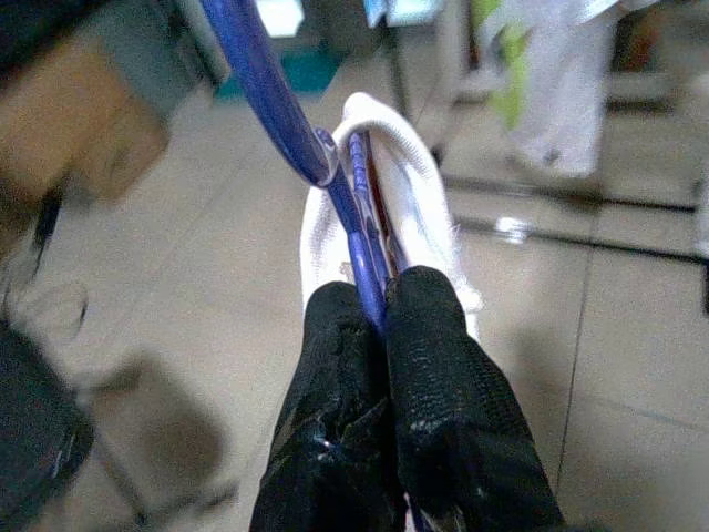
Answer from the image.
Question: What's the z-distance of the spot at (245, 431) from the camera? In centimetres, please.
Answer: About 85.7 centimetres.

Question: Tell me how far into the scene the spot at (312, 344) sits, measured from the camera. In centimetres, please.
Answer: The camera is 7.6 centimetres from the spot at (312, 344).

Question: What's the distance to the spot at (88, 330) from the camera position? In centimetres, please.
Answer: Close to 97.4 centimetres.

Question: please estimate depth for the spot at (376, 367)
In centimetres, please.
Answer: 7.1 centimetres from the camera.

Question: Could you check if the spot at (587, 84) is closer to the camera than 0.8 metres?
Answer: Yes

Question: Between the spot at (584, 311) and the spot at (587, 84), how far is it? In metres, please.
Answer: roughly 0.568 metres

